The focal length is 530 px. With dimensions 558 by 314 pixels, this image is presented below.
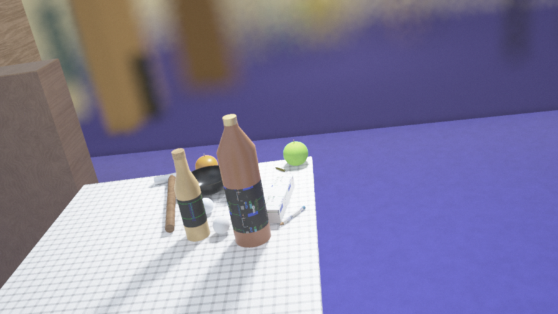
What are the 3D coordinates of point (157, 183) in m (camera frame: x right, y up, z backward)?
(-0.373, -0.081, -1.617)

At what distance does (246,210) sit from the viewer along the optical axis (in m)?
1.192

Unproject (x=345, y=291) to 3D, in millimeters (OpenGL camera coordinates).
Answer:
(303, -608, -2388)

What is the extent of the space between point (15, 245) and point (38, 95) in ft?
2.610

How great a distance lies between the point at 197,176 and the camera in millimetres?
1574

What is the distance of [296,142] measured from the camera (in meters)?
1.589

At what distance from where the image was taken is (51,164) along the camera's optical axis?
2353 mm

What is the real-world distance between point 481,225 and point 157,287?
6.654 ft

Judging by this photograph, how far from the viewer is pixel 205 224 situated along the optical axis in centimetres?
129.2

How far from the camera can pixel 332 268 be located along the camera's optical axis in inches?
100.54

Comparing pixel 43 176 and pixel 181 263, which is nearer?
pixel 181 263

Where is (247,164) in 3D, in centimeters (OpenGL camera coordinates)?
(-6.9, -1.6, -115.4)

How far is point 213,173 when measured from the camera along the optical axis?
1.584 meters

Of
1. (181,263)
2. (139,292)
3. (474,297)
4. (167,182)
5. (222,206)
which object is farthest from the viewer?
(474,297)

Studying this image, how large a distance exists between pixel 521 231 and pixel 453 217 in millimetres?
341

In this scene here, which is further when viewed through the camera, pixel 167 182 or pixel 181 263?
pixel 167 182

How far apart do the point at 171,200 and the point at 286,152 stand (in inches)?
14.42

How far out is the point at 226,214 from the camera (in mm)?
1395

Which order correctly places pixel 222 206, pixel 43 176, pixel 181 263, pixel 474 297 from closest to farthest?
pixel 181 263
pixel 222 206
pixel 474 297
pixel 43 176

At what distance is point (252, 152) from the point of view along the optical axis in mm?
1158

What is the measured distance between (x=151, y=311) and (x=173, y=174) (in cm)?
61.4

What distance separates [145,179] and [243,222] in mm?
592
